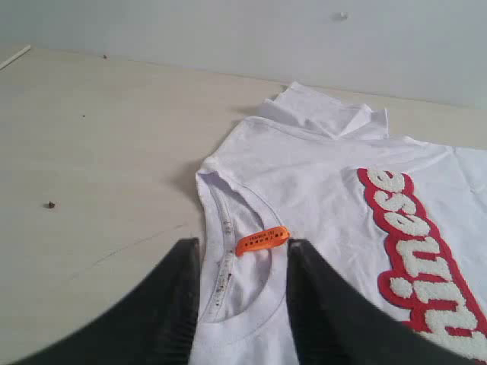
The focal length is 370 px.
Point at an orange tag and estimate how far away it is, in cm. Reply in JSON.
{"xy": [272, 237], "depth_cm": 33.7}
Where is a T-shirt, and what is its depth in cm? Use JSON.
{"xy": [391, 209], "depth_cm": 41.5}
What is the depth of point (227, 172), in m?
0.439
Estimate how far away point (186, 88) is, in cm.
61.0
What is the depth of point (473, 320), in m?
0.312
